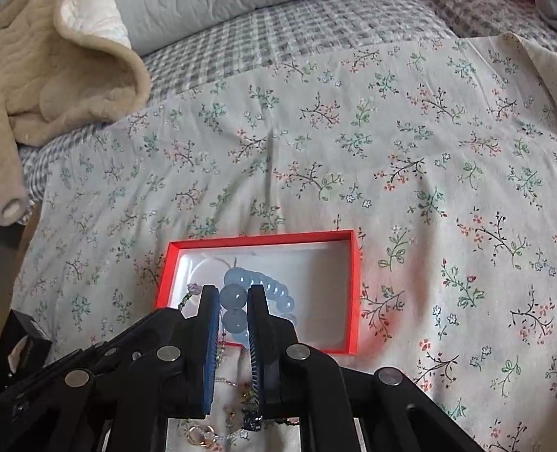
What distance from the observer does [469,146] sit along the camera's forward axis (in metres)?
0.287

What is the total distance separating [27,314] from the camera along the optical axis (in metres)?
0.379

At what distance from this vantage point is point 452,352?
208mm

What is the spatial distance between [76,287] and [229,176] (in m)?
0.283

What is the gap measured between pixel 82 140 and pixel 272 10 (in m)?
0.518

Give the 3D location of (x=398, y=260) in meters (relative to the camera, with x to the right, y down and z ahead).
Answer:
(0.112, 0.032, 0.261)

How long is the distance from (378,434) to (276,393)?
0.030m

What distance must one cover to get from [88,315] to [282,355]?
14.85 inches

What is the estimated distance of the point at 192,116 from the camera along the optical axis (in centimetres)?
43.6

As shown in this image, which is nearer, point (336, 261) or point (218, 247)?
point (336, 261)

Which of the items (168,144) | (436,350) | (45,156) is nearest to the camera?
(436,350)

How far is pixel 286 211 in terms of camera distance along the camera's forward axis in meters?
0.320

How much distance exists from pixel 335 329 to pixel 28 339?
17.29 inches

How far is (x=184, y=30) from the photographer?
57.9 cm

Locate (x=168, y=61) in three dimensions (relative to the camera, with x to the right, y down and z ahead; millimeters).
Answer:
(-233, -368, 562)

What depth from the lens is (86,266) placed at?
1.255 ft

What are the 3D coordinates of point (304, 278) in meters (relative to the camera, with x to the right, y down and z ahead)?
(0.022, 0.043, 0.241)

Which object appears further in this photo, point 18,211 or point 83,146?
point 18,211

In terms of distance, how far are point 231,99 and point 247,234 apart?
22.2 centimetres

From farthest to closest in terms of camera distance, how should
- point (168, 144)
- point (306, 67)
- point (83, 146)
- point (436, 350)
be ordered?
point (83, 146) > point (168, 144) > point (306, 67) > point (436, 350)

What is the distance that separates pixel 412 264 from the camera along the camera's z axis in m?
0.254

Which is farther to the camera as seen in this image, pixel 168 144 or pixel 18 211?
pixel 18 211

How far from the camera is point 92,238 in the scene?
1.330ft
